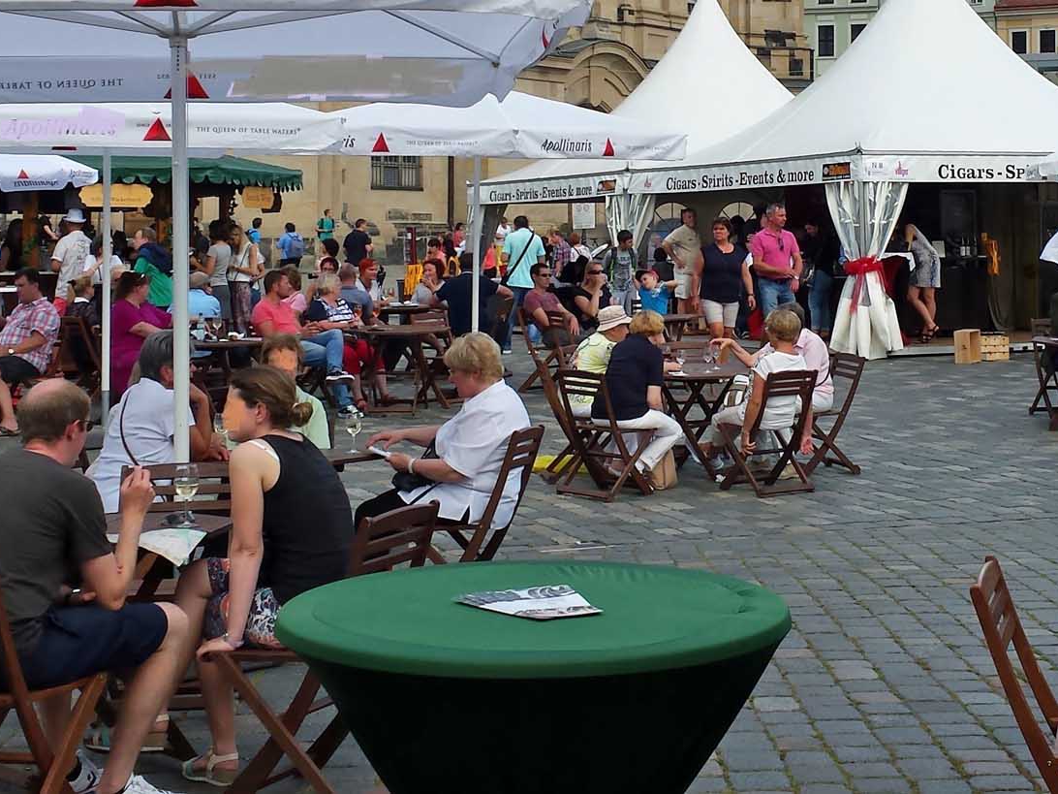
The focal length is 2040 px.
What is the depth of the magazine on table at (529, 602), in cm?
428.1
